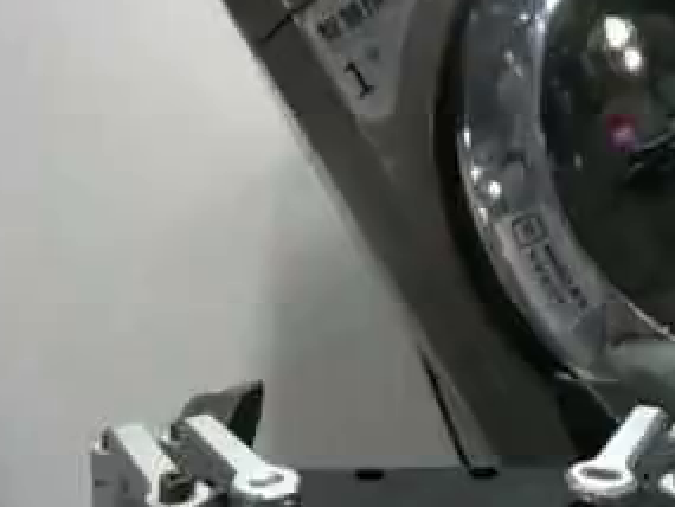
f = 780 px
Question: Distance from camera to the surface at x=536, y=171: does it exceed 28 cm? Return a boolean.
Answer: true

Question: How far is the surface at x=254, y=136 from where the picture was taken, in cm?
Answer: 144.3 cm

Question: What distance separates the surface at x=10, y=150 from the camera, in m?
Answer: 1.507 m

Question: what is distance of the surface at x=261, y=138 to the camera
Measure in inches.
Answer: 56.7 in

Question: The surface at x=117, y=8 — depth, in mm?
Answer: 1487 mm

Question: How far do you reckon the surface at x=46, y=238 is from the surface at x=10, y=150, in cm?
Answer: 18.4 cm

